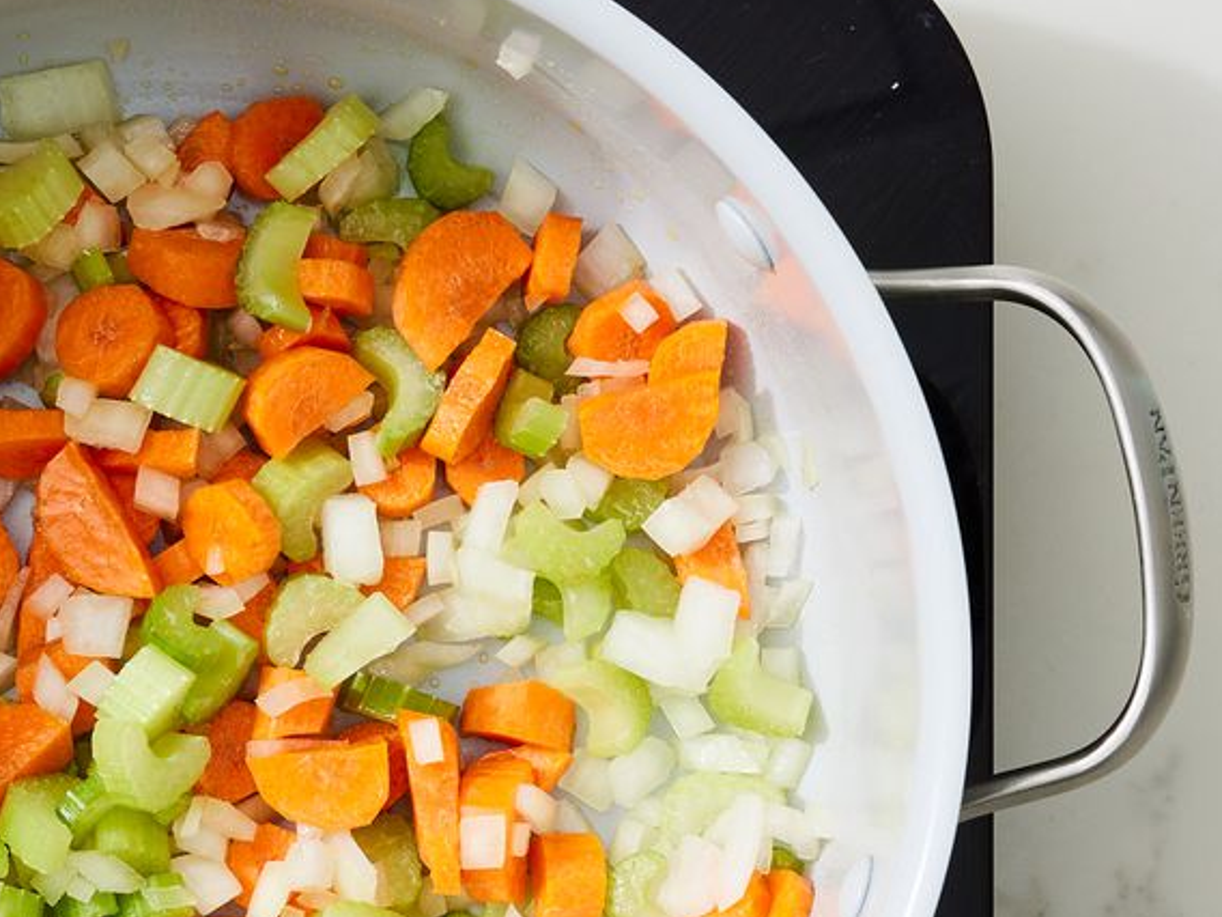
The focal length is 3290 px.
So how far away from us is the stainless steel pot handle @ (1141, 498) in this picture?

57.4 cm.

